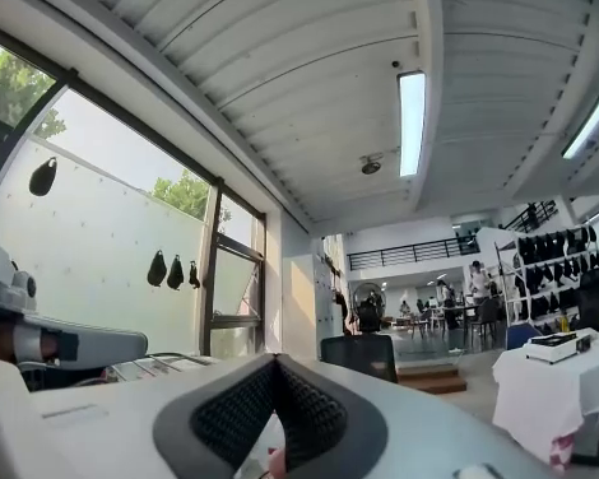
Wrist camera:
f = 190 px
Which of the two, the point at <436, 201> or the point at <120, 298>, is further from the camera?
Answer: point at <436, 201>
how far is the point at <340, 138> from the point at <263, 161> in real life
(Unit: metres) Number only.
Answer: 0.91
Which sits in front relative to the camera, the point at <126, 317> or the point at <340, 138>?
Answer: point at <126, 317>
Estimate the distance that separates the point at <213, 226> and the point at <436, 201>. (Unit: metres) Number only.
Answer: 3.34
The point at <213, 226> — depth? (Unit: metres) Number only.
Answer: 1.75
